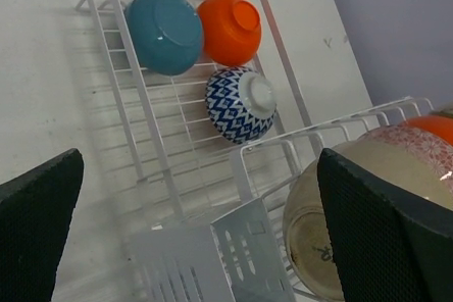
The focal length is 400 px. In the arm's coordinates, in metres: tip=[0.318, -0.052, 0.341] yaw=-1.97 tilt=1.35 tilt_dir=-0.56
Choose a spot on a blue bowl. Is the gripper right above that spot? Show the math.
Blue bowl: pixel (165, 28)
Spot straight below the gripper: (2, 252)
Offset right in the picture: about 0.108 m
Offset up in the picture: about 0.257 m
Picture right, in the arm's axes = (cos(yaw), sin(yaw)) = (cos(-1.97), sin(-1.97)) = (-0.389, -0.921)
Picture up, in the arm's axes = (-sin(yaw), cos(yaw)) = (0.921, -0.389)
Move = offset right * picture right + offset up * picture up = 0.108 * (-0.389, -0.921) + 0.257 * (0.921, -0.389) = (0.195, -0.199) m
Goal = tip + move = (0.318, -0.052) + (0.195, -0.199) = (0.513, -0.251) m
Distance to move = sqrt(0.195^2 + (-0.199)^2) = 0.279 m
Lined up (within 0.02 m)? 0.279 >= 0.02, so no
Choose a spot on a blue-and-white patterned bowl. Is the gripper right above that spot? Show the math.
Blue-and-white patterned bowl: pixel (241, 99)
Spot straight below the gripper: (2, 252)
Offset right in the picture: about 0.229 m
Offset up in the picture: about 0.199 m
Picture right, in the arm's axes = (cos(yaw), sin(yaw)) = (cos(-1.97), sin(-1.97)) = (-0.389, -0.921)
Picture up, in the arm's axes = (-sin(yaw), cos(yaw)) = (0.921, -0.389)
Move = offset right * picture right + offset up * picture up = 0.229 * (-0.389, -0.921) + 0.199 * (0.921, -0.389) = (0.094, -0.288) m
Goal = tip + move = (0.318, -0.052) + (0.094, -0.288) = (0.412, -0.340) m
Distance to move = sqrt(0.094^2 + (-0.288)^2) = 0.303 m
Lined up (within 0.02 m)? 0.303 >= 0.02, so no
